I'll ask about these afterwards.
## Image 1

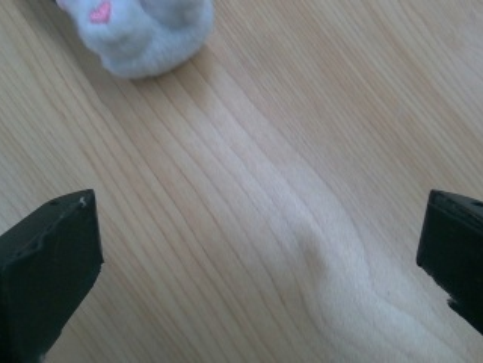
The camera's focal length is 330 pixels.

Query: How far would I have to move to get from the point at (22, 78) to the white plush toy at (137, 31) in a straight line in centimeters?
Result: 7.8
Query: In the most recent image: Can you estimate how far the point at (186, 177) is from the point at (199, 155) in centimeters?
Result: 1.2
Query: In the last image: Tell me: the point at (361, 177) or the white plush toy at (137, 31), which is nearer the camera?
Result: white plush toy at (137, 31)
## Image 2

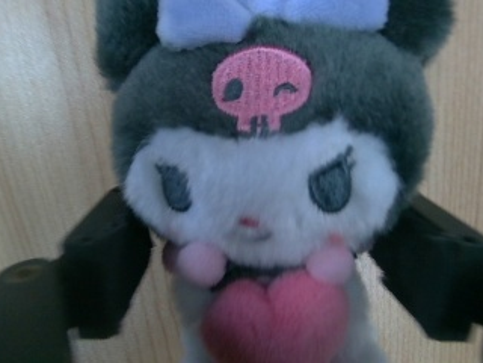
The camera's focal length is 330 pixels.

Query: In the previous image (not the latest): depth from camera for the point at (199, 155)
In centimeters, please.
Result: 14.8
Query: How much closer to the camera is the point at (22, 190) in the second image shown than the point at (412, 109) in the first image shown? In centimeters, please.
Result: 5.3
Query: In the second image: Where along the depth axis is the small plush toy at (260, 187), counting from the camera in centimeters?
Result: 6.3
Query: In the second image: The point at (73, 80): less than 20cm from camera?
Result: yep
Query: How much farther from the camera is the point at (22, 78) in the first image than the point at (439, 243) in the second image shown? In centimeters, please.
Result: 8.2
